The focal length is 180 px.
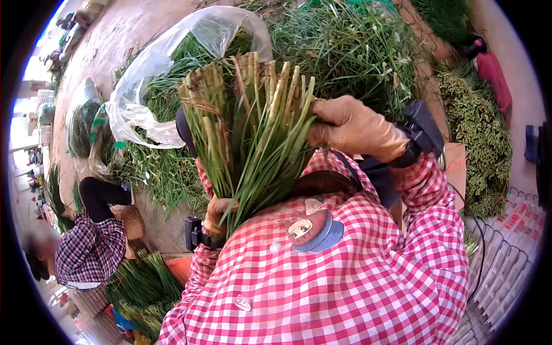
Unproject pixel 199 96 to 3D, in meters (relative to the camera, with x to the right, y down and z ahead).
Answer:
(-0.108, -0.094, 0.207)

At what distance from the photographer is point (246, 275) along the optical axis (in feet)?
0.556

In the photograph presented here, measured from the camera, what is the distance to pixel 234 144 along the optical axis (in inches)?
9.44

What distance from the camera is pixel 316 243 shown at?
182 millimetres

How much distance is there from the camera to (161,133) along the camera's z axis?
48.6 centimetres

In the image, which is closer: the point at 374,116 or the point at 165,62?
the point at 374,116

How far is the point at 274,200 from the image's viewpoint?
27.8 centimetres

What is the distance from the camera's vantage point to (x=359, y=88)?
1.540ft

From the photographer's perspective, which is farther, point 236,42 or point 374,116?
point 236,42

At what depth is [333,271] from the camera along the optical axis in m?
0.134

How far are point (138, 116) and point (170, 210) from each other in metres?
0.576

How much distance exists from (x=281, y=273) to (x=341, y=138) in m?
0.159

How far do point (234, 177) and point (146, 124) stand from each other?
46.8 cm

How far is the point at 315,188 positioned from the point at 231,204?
14.6 centimetres

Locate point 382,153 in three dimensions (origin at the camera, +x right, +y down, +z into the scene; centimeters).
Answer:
(11.9, -1.5, 18.3)

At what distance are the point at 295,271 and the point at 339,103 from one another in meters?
0.182

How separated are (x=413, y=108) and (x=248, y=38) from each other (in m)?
0.533

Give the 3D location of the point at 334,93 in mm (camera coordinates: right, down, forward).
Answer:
(163, -223, 490)

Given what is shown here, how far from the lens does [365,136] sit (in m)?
0.177

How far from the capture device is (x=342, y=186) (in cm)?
31.0
